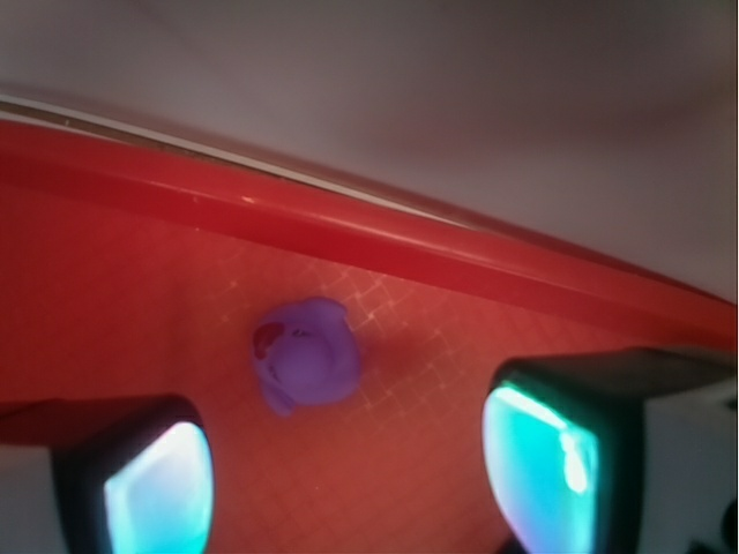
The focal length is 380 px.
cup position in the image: Not in this picture
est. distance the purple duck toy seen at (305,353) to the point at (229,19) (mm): 143
